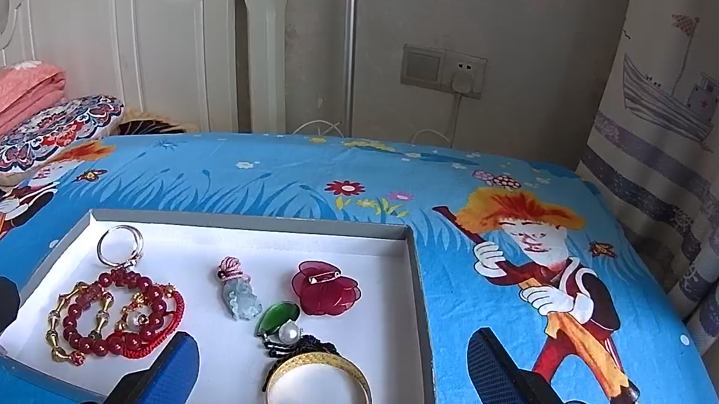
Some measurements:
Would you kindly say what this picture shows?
It shows a shallow box of assorted jewellery lying on a brightly patterned fabric, with a gripper reaching in from the bottom edge.

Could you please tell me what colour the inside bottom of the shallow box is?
It is white.

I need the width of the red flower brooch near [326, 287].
1.7 in, roughly.

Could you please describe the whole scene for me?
A shallow open box holding several pieces of jewellery, including bracelets and a red flower-shaped brooch, rests on a blue surface covered with cartoon-patterned fabric. Folded bedding sits at the left, and a patterned curtain hangs at the right. Behind it all is a plain wall with an electrical socket, and dark blue gripper fingers show at the bottom.

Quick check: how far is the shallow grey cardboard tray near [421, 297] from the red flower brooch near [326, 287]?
Estimated: 2.4 in.

